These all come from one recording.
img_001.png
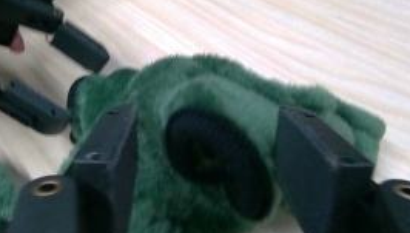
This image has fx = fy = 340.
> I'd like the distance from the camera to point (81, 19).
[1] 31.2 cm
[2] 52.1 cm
1
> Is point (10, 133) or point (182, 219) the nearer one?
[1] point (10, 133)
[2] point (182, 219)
2
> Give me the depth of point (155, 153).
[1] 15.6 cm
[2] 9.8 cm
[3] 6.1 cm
1
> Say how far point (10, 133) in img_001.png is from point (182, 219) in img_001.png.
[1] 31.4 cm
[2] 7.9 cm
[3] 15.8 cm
3
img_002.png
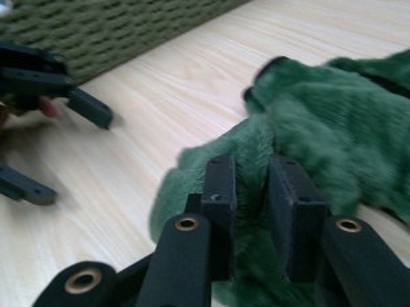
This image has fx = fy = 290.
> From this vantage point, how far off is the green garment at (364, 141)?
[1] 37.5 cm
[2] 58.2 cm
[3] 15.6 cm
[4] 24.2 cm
3
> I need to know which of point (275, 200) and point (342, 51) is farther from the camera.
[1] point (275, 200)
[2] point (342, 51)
2
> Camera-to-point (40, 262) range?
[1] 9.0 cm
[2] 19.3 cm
2
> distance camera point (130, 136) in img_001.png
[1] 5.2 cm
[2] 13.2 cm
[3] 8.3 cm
3
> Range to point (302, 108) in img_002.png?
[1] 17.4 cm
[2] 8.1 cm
1
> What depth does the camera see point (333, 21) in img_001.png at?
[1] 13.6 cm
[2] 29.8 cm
2
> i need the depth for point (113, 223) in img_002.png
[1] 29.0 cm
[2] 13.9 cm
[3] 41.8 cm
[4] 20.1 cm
4
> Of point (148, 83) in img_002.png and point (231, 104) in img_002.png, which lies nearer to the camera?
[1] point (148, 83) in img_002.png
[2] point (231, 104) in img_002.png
2
